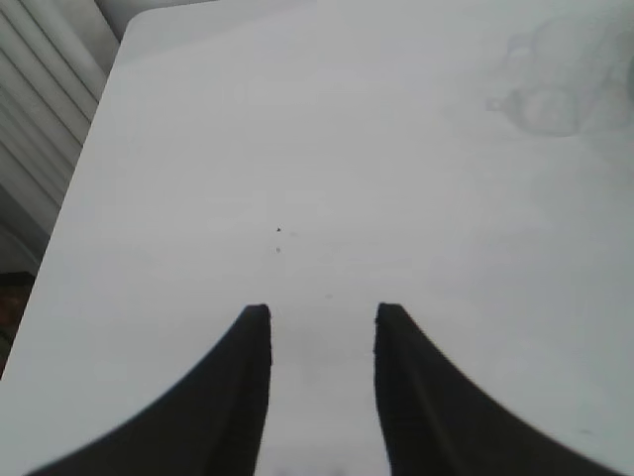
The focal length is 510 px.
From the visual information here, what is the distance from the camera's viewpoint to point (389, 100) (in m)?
0.49

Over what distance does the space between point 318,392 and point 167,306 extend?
0.13m

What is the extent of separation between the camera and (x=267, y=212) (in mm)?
427

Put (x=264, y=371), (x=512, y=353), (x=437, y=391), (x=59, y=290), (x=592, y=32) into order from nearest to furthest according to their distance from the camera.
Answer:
1. (x=437, y=391)
2. (x=264, y=371)
3. (x=512, y=353)
4. (x=59, y=290)
5. (x=592, y=32)

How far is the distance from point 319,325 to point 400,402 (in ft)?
0.89

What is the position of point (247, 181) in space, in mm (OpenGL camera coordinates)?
(-67, 38, -450)

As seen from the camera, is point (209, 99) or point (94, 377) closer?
point (94, 377)

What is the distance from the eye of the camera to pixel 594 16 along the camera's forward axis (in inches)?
20.45

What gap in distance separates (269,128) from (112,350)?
0.778 ft

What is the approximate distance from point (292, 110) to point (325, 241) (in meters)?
0.16

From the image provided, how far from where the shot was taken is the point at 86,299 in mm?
401

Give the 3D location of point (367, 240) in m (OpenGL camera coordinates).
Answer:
(0.034, -0.012, -0.399)

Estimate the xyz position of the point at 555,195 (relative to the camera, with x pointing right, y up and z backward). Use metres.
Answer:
(0.180, 0.022, -0.399)

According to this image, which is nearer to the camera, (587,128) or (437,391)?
(437,391)

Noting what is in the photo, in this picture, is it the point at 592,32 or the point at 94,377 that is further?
the point at 592,32

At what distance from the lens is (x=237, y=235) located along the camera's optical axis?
418mm

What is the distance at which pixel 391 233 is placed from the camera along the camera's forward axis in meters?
0.40

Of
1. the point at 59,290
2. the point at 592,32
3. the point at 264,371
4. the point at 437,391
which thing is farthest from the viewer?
the point at 592,32

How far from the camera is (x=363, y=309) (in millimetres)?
366

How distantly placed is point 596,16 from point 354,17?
9.70 inches

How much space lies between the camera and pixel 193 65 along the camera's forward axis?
1.821 ft

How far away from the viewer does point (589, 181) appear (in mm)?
403

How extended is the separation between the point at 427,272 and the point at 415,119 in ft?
0.53
